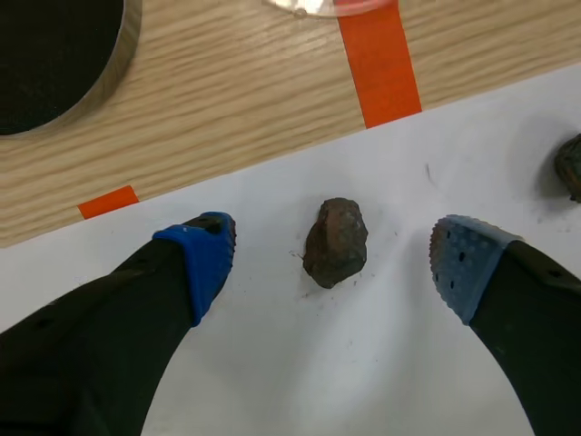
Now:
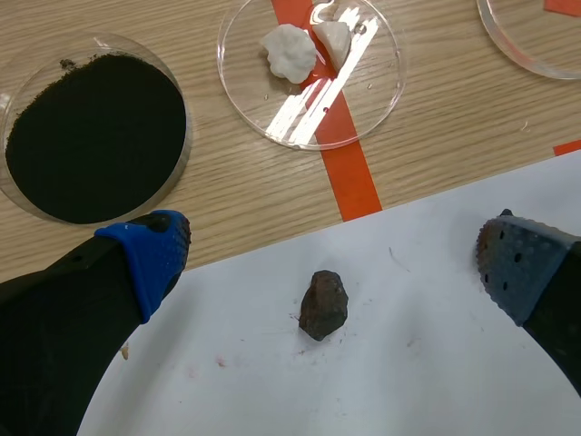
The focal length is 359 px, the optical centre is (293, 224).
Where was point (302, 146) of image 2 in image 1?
[311, 10]
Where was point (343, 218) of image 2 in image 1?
[366, 123]
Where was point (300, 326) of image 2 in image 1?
[305, 267]
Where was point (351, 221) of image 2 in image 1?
[377, 127]
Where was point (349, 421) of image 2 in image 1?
[359, 368]
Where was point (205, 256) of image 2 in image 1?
[177, 177]
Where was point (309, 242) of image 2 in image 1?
[317, 158]
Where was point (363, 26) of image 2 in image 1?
out of view
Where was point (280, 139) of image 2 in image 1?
[277, 0]
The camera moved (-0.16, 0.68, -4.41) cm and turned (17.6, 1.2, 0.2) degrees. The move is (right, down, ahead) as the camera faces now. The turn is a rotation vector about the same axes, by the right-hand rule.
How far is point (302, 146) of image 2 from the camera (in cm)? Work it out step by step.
Match in image 1: (311, 10)
Lens distortion: small
With the camera's turn undone = (311, 10) rotated by (-17.6, -1.2, -0.2) degrees = (301, 140)
Shift in y = 140 − 146 = -6 px, too small to triangulate
Estimated depth ≈ 17.3 cm
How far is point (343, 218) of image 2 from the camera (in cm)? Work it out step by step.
Match in image 1: (366, 123)
Lens distortion: small
With the camera's turn undone = (366, 123) rotated by (-17.6, -1.2, -0.2) degrees = (355, 236)
Shift in y = 236 − 218 = 18 px
Pixels from centre = 236 − 224 = 12 px
Depth = (focal length × move down − pixels from centre × move ahead) ÷ shift = (359 × 0.68 − 12 × (-4.41)) ÷ 18 = (244.12 − (-52.92)) ÷ 18 = 297.04 ÷ 18 = 16.5 cm
